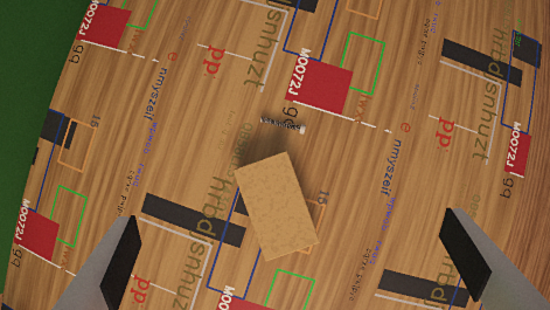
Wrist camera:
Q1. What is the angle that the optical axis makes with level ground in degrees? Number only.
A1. 86

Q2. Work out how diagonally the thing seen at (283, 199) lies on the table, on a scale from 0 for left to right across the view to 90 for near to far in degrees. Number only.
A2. 70

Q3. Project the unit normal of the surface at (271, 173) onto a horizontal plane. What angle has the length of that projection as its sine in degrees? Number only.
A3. 0

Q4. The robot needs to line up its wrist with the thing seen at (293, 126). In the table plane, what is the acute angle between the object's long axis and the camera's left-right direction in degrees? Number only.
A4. 13

